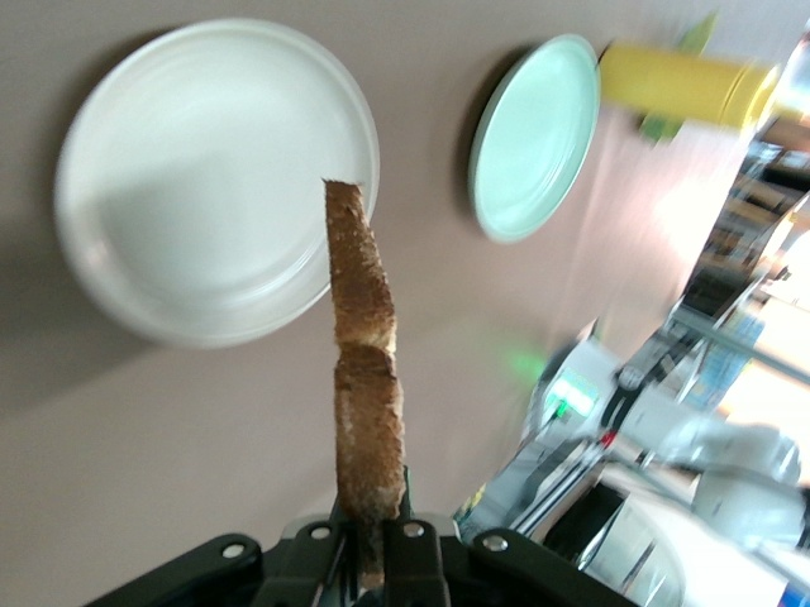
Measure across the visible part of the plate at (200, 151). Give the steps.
True size ~ 19.7 cm
Edges: (129, 328), (299, 33)
Size in pixels = sqrt((299 - 129)**2 + (328 - 33)**2) = 340 px
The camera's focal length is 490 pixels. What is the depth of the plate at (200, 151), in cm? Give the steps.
Distance = focal length * true size / size in pixels = 490 * 19.7 / 340 = 28.4 cm
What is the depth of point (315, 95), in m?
0.31
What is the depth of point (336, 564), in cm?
10.6
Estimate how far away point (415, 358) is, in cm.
56.8
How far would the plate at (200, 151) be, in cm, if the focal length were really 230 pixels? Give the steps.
Distance = focal length * true size / size in pixels = 230 * 19.7 / 340 = 13.3 cm
